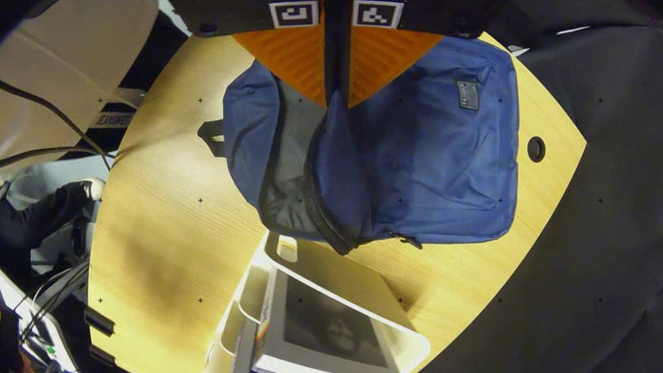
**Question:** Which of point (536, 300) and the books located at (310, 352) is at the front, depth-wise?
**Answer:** In the depth comparison of point (536, 300) and the books located at (310, 352), the closer one is the books located at (310, 352).

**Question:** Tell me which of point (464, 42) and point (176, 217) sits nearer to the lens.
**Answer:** In the depth comparison of point (464, 42) and point (176, 217), the closer one is point (464, 42).

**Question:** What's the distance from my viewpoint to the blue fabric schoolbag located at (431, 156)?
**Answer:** The blue fabric schoolbag located at (431, 156) has a depth from the camera of 331 mm.

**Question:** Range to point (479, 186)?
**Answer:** Measured from the camera, point (479, 186) is 329 mm away.

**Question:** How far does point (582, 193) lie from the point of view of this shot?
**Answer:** From where the picture was taken, point (582, 193) is about 384 mm away.

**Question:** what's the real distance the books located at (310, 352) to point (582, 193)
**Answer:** The segment joining the books located at (310, 352) and point (582, 193) has a length of 583 mm.

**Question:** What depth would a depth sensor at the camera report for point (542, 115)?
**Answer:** In this image, the depth of point (542, 115) is roughly 422 mm.

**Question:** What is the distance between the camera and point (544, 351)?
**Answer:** Point (544, 351) has a depth from the camera of 254 mm.

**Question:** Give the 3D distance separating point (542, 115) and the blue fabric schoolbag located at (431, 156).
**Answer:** The real-world distance between point (542, 115) and the blue fabric schoolbag located at (431, 156) is approximately 338 mm.

